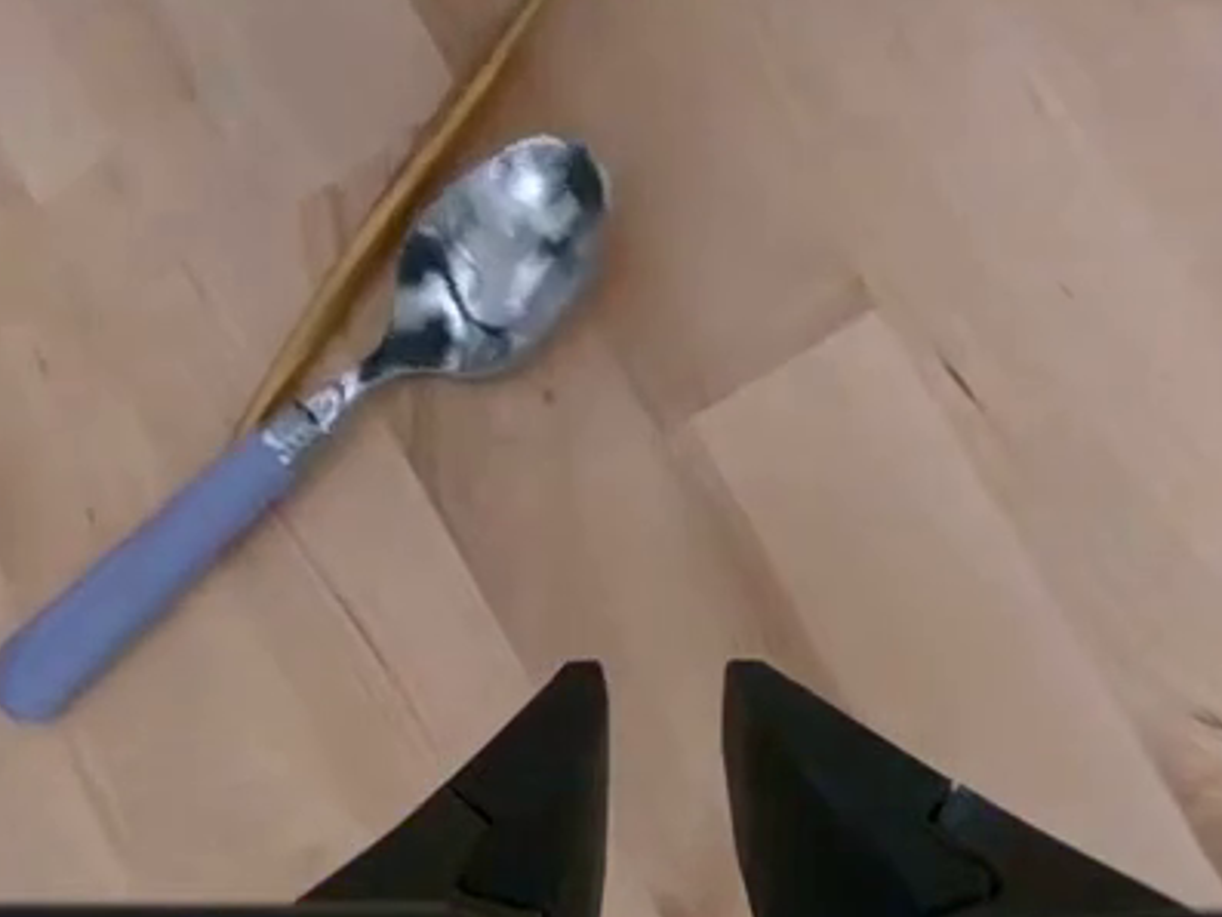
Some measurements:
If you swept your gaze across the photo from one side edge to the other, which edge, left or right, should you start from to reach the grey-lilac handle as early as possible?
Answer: left
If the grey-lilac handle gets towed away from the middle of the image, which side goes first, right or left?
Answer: left
